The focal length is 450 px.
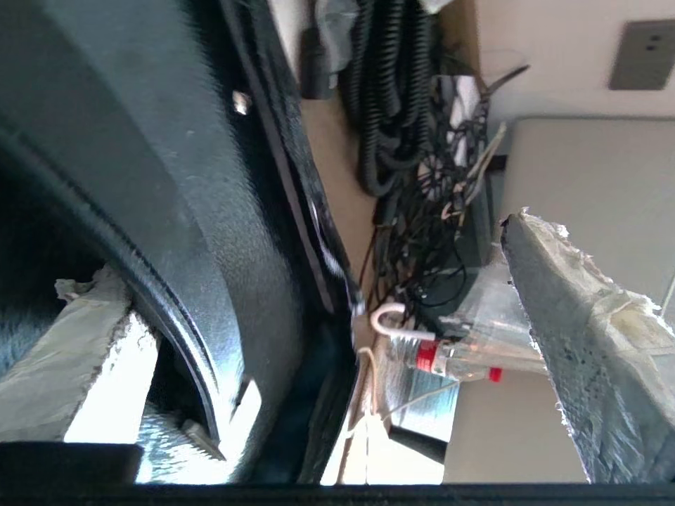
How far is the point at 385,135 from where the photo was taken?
1.789 feet

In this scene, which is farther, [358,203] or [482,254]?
[482,254]

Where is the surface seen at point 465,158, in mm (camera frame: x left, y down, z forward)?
(-217, -161, 792)

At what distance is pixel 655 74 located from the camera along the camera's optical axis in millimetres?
873

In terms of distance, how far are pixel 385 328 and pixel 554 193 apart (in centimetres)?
47.7

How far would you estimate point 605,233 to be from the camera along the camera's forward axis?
884mm

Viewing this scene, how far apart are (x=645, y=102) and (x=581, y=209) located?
242 mm

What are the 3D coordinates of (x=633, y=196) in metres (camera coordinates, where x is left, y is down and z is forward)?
(-0.551, -0.106, 0.886)

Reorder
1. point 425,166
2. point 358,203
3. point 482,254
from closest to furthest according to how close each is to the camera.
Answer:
point 358,203, point 425,166, point 482,254

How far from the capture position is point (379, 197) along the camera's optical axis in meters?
0.59

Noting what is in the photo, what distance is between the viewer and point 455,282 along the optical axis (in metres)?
0.82

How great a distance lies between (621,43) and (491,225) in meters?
0.38

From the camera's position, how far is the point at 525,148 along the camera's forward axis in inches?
37.64

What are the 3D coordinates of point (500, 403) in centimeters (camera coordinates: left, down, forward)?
(-27.7, 25.6, 79.4)

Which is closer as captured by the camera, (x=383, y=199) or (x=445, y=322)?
(x=383, y=199)

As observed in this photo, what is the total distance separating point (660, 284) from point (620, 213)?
144 mm

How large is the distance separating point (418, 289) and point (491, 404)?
23.0 centimetres

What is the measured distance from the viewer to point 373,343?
0.71 meters

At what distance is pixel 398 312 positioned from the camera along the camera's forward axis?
0.76 meters

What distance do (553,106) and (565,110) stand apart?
25mm

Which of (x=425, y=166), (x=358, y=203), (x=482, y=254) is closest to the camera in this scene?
(x=358, y=203)

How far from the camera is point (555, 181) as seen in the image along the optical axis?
0.95 m

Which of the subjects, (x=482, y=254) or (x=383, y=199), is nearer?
(x=383, y=199)
